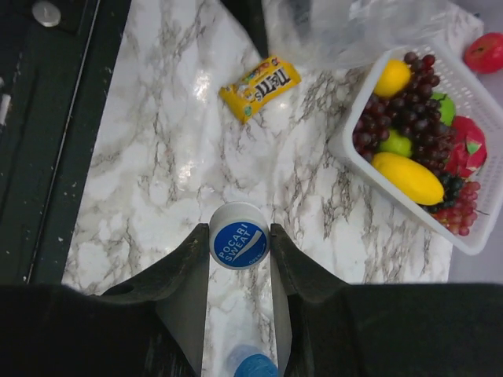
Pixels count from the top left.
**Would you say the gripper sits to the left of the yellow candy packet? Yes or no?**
Yes.

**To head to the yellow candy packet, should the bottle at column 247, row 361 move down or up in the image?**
Up.

